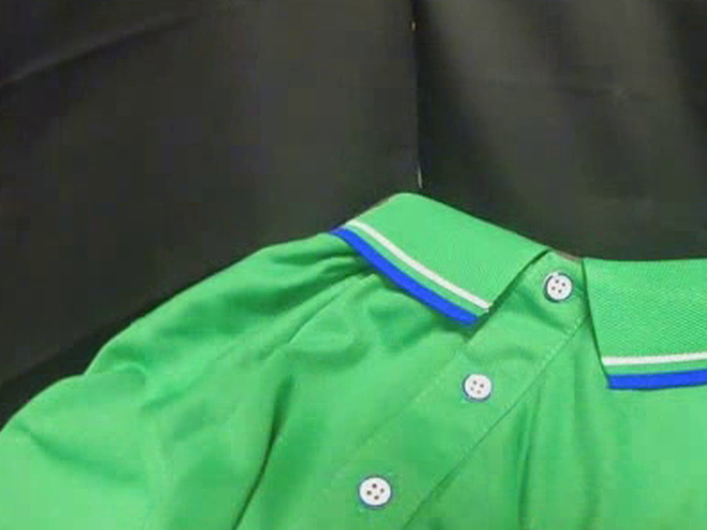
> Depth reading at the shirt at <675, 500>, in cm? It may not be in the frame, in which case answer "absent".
13.2 centimeters
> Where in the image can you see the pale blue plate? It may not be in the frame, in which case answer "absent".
absent
